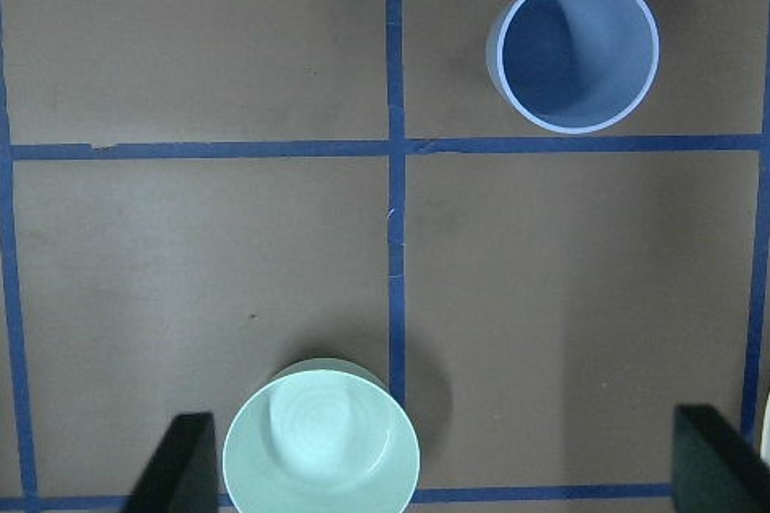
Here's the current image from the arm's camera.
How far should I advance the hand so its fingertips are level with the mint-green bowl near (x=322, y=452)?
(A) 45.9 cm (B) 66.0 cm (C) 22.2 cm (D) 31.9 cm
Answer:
(D)
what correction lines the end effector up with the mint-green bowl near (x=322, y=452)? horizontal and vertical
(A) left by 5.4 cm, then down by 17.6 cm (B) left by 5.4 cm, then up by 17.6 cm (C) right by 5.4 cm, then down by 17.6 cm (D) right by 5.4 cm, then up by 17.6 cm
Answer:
(A)
